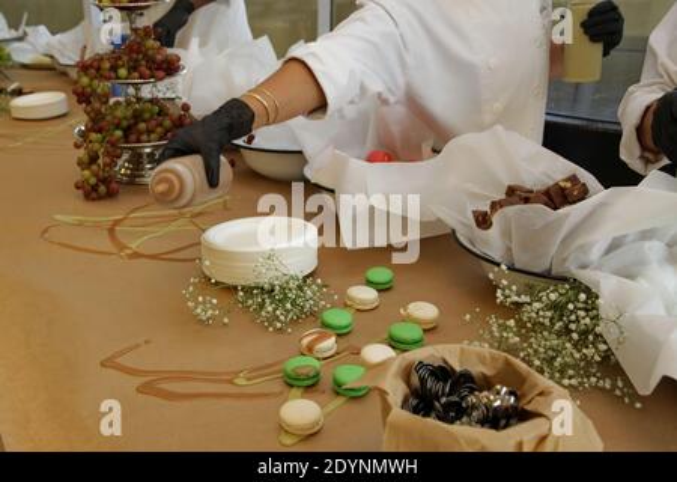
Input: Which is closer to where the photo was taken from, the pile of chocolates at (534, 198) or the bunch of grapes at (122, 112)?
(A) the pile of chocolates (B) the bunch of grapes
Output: (A)
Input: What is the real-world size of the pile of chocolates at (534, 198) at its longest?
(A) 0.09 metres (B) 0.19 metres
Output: (B)
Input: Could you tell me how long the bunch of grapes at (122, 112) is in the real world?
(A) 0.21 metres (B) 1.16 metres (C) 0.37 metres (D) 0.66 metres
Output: (C)
